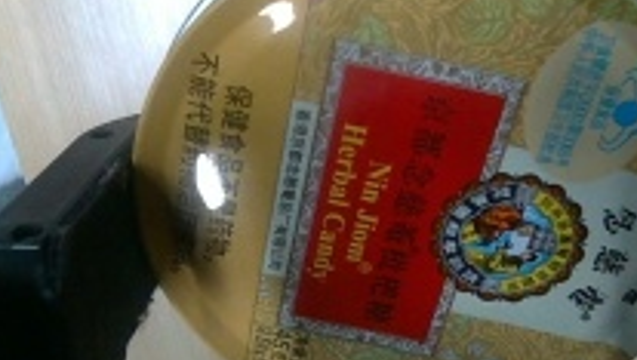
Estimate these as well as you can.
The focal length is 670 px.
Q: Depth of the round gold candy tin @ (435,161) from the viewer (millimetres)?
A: 77mm
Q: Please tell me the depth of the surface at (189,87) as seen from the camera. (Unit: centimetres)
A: 7.7cm
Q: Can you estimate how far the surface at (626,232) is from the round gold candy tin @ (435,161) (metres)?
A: 0.025m
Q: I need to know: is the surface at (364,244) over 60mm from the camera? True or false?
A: true
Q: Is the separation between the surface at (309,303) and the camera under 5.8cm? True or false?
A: false
